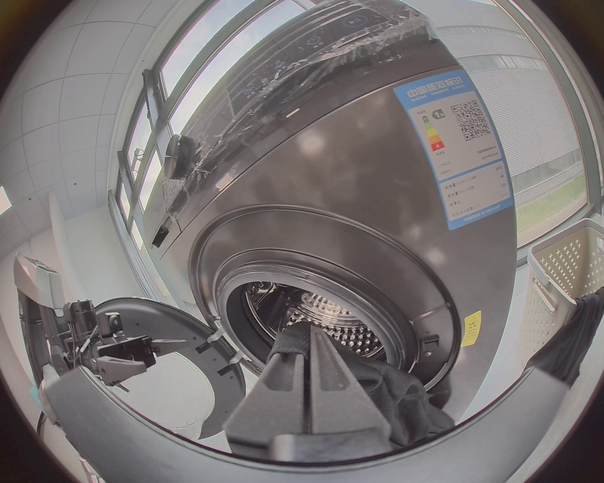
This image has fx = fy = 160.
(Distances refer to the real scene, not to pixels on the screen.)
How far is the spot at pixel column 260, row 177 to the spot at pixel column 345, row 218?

~8.3 centimeters.

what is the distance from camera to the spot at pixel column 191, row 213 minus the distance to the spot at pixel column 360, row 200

~7.9 centimeters.

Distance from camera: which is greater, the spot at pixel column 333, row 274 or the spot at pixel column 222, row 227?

The spot at pixel column 222, row 227.

